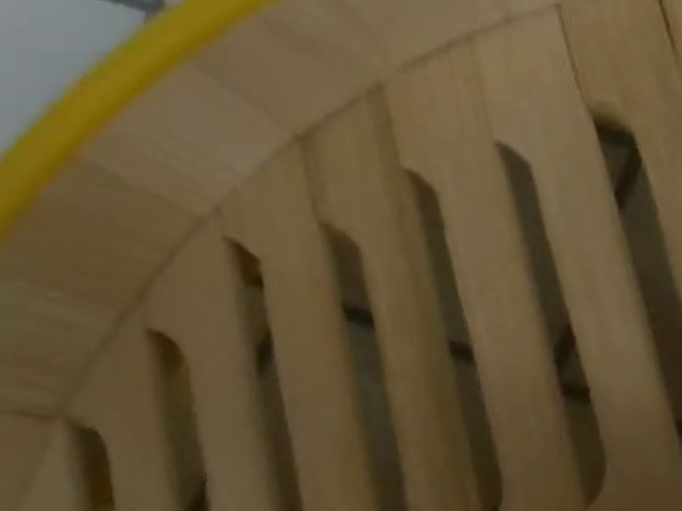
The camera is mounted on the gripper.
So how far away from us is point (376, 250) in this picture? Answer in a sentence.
I'd say 197 millimeters.
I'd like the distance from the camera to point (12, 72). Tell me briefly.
About 270 millimeters.
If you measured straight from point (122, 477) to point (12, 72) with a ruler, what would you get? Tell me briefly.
About 98 millimeters.
